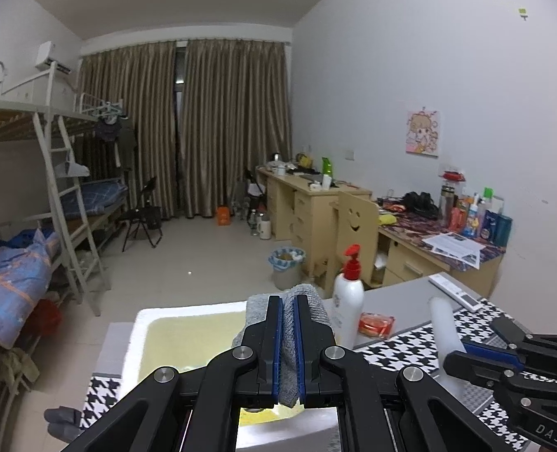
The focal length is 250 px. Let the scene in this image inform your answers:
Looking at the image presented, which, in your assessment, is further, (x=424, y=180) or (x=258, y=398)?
(x=424, y=180)

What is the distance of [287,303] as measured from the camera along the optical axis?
123 mm

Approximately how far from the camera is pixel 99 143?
2888mm

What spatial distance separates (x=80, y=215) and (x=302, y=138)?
9.584ft

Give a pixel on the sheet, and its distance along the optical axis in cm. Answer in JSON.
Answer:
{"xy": [443, 321], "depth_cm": 14.7}

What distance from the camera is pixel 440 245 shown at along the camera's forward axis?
892 millimetres

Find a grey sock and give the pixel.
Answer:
(312,301)

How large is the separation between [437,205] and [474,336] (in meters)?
1.192

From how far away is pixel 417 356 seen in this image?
0.374 m

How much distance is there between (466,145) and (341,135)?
145.9 centimetres

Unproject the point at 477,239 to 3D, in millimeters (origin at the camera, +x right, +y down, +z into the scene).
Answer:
(969, 54, 963)

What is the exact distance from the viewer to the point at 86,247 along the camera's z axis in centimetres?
215.2

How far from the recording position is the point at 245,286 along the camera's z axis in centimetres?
197.7

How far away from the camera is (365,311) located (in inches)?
20.56

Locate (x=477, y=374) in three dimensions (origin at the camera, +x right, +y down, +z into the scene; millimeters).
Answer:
(121, 89, 98)

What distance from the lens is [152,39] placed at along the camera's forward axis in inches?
104.29

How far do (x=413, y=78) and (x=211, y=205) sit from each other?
310.3 centimetres

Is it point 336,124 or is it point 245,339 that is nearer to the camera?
point 245,339

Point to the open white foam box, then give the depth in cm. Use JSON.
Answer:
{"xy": [143, 335], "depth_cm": 21.9}

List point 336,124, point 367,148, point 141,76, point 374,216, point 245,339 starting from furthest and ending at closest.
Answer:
point 141,76
point 336,124
point 367,148
point 374,216
point 245,339
